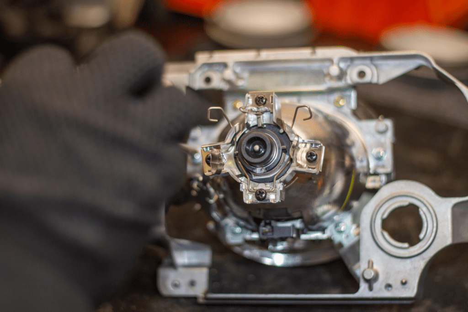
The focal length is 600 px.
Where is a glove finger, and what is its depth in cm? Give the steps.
Pixel: (125, 64)
Endpoints: (80, 71), (162, 55)
Apparent size = √((162 - 80)² + (71 - 55)²) = 84 px
Actual size ≈ 2.8 cm
Distance = focal length · actual size / apparent size = 600 · 2.8 / 84 = 20.0 cm
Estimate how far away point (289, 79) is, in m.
0.250
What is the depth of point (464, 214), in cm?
23.3
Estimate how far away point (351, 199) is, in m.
0.237
